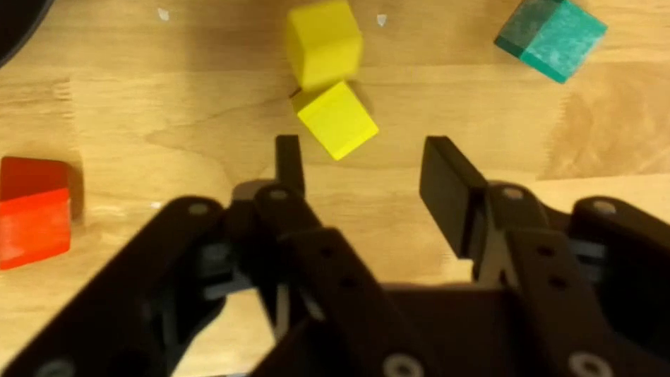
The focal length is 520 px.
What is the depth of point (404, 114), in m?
0.29
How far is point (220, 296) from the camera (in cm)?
11.8
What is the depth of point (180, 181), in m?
0.28
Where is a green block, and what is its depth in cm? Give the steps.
Pixel: (558, 38)
Opposite edges: (515, 11), (585, 57)
Size in pixels = sqrt((585 - 515)**2 + (57 - 11)**2) = 84 px
Real size ~ 4.0 cm
Distance from the camera = focal length * real size / size in pixels = 520 * 4.0 / 84 = 24.8 cm
